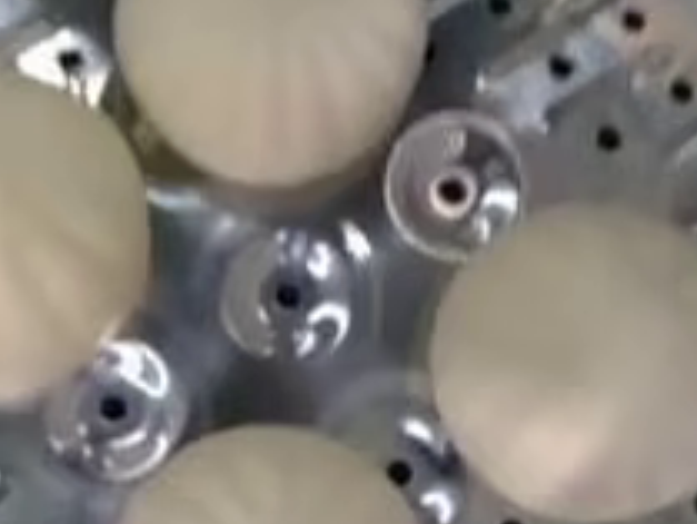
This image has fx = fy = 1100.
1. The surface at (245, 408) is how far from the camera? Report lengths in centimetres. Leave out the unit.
27.0
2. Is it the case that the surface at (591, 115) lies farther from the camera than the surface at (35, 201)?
Yep.
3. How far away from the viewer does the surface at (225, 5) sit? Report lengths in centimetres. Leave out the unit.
24.9
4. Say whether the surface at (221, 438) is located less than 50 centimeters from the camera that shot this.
Yep.
